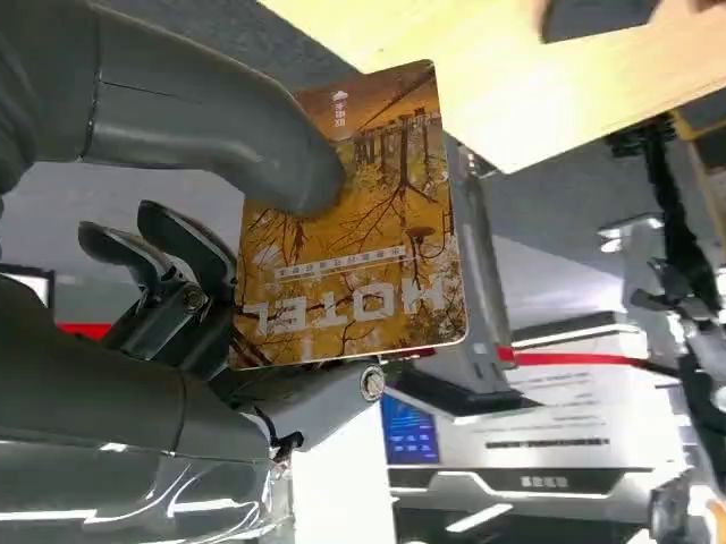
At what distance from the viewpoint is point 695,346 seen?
155.3cm

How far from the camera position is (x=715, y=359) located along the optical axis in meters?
1.517

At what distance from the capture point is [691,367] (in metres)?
1.634

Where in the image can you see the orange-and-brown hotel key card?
(351, 215)

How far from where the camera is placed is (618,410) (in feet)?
21.983

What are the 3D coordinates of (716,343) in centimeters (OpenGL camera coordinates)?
(106.8, -21.9, -152.8)

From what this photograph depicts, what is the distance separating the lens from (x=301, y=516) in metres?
2.955

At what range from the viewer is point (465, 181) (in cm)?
212.2

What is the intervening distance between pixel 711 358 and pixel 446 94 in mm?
1543

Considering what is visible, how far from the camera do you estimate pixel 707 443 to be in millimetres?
1556

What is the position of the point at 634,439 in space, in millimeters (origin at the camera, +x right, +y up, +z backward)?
(3538, -2189, -6533)

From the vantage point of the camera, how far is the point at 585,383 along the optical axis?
699.1 centimetres
